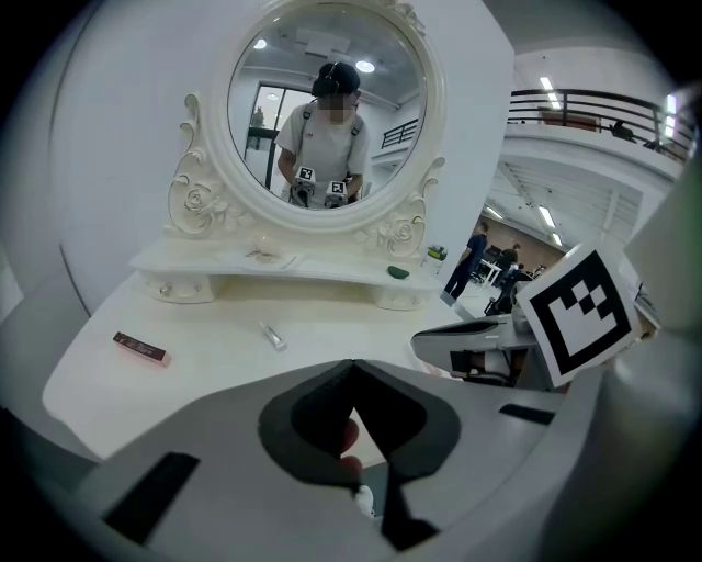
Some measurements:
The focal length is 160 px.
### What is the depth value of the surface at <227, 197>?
281 millimetres.

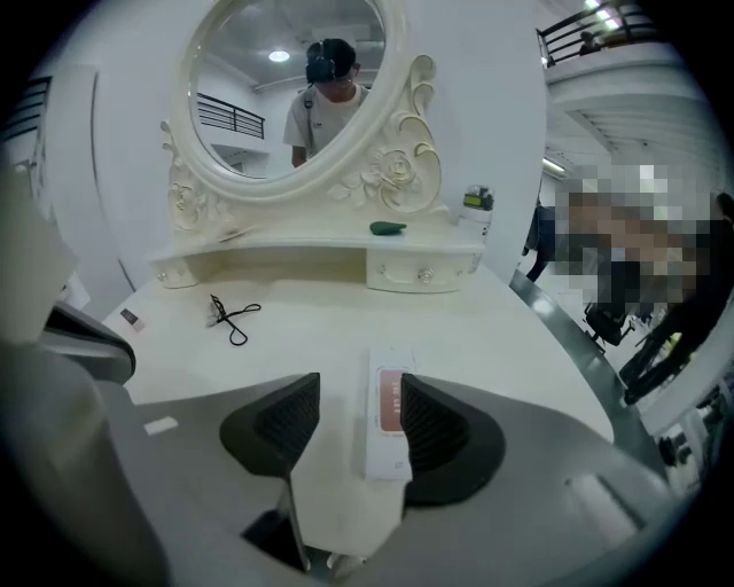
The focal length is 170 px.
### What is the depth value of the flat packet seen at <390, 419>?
115 millimetres.

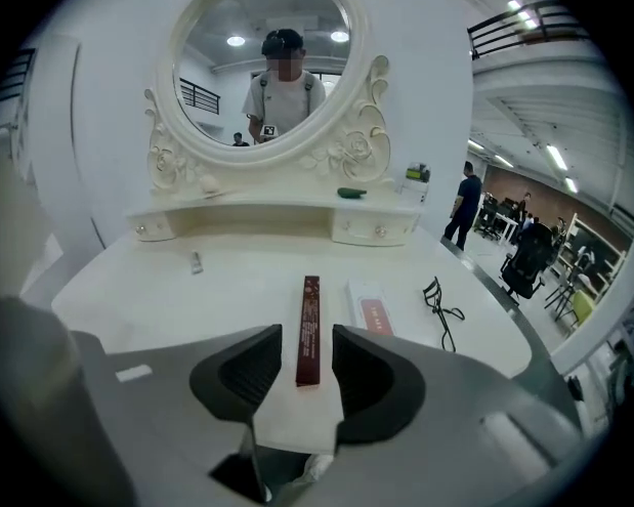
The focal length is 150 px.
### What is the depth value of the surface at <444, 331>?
152 millimetres.

